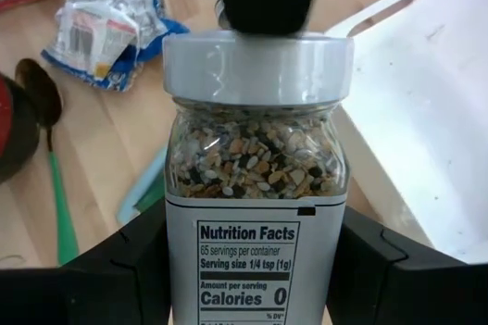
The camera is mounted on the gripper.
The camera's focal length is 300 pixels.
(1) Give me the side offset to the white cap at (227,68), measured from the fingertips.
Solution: 0.009 m to the left
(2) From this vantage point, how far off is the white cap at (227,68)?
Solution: 0.055 m
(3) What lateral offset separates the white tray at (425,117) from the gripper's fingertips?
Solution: 0.165 m to the right
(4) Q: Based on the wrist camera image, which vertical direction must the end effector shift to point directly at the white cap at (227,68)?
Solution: Up
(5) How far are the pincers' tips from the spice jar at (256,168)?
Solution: 0.050 m
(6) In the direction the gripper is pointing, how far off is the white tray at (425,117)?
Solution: 0.156 m
